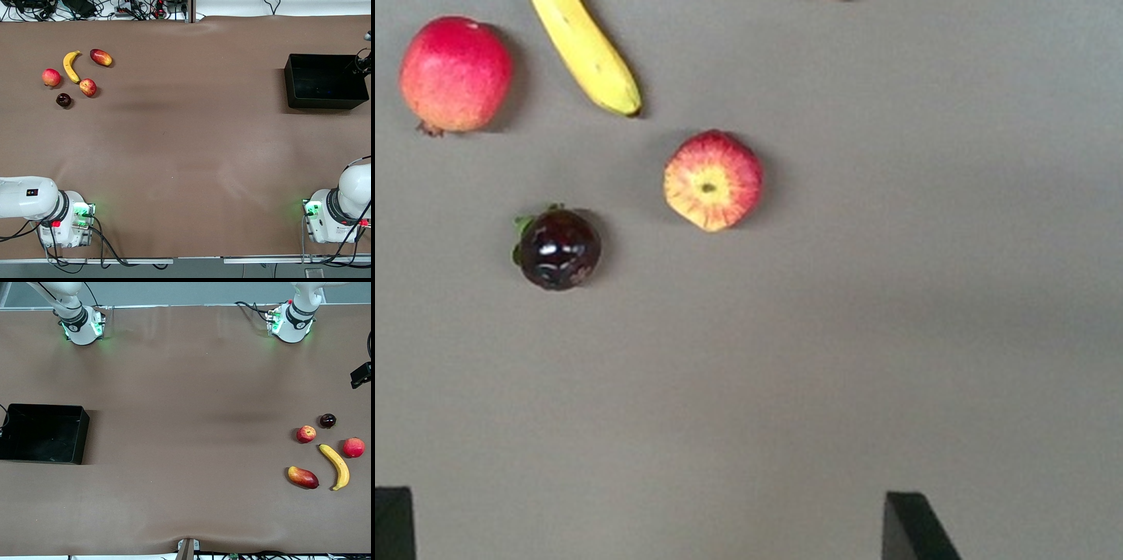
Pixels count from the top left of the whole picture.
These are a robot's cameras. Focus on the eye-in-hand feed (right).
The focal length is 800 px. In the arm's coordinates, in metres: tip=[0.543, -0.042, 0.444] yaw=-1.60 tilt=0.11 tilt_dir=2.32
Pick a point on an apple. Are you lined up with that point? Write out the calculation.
Apple: at (713, 179)
Where the gripper would land: (732, 216)
Offset right in the image ≈ -0.010 m
Offset up in the image ≈ 0.035 m
Image right, in the arm's axes = (cos(yaw), sin(yaw)) = (cos(-1.60), sin(-1.60)) = (-0.029, -1.000)
Image up, in the arm's axes = (-sin(yaw), cos(yaw)) = (1.000, -0.029)
Move = offset right × image right + offset up × image up = -0.010 × (-0.029, -1.000) + 0.035 × (1.000, -0.029) = (0.035, 0.009) m
Target = tip + move = (0.543, -0.042) + (0.035, 0.009) = (0.578, -0.033) m
Distance to move = √(0.035² + 0.009²) = 0.036 m
Lined up (within 0.02 m)? 0.036 ≥ 0.02, so no
